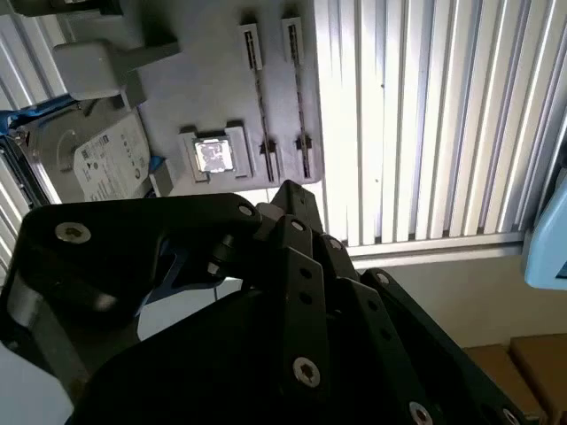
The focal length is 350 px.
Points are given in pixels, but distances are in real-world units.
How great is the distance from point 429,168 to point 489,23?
0.14m

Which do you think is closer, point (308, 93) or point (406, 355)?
point (406, 355)

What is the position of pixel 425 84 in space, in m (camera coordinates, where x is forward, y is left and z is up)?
(0.325, -0.133, 0.119)

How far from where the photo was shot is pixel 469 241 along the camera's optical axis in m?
0.41

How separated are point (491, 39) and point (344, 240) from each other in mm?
244

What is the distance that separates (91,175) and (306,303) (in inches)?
9.22

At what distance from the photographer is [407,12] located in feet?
0.97

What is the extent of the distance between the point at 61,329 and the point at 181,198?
0.05 meters

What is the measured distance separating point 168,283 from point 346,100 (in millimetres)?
287

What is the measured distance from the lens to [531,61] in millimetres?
313

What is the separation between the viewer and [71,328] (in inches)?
2.58

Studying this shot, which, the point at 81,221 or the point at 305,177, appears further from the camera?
the point at 305,177

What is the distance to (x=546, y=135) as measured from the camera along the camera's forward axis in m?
0.35

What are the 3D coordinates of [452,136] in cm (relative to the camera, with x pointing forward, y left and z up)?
(35.0, -17.0, 7.6)

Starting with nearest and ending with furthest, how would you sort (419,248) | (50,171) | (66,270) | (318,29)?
(66,270), (50,171), (318,29), (419,248)

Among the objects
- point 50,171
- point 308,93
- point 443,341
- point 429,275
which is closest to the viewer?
point 443,341

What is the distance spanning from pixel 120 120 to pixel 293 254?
0.875 feet

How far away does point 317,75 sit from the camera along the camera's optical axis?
0.32 meters

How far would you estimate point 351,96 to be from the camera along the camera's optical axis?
0.33 meters

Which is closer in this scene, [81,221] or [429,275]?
[81,221]

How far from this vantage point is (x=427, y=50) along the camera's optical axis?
310mm

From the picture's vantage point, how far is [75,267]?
67 mm

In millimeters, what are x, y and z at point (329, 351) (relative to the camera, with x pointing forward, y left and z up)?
(70, -9, -28)
